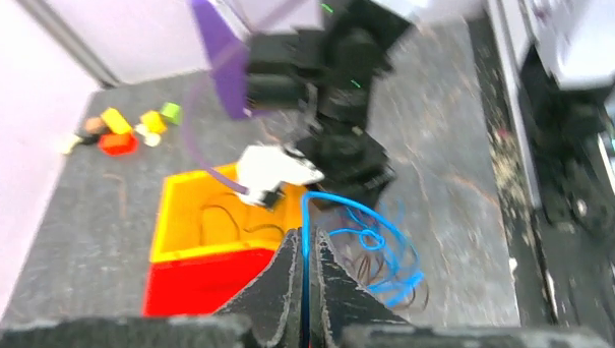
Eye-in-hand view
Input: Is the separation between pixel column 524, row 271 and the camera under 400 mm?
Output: no
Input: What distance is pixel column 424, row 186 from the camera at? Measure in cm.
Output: Maybe 54.7 cm.
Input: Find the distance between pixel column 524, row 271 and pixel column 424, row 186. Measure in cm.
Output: They're about 14.8 cm apart.
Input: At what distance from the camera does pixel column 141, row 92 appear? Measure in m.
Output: Somewhere near 0.823 m.
